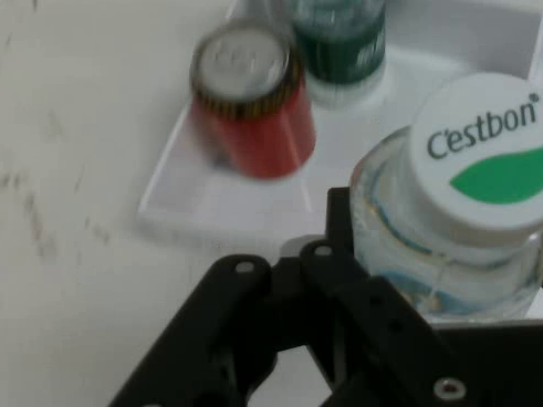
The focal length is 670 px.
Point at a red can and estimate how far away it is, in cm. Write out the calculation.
Location: (249, 89)
Edge pixels: (200, 110), (306, 89)
Size in pixels = sqrt((306 - 200)**2 + (110 - 89)**2) = 108 px
Physical size ~ 5.9 cm
Depth = focal length * physical size / size in pixels = 670 * 5.9 / 108 = 36.6 cm
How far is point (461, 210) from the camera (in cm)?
12.4
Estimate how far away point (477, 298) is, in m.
0.150
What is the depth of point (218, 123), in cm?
37.2
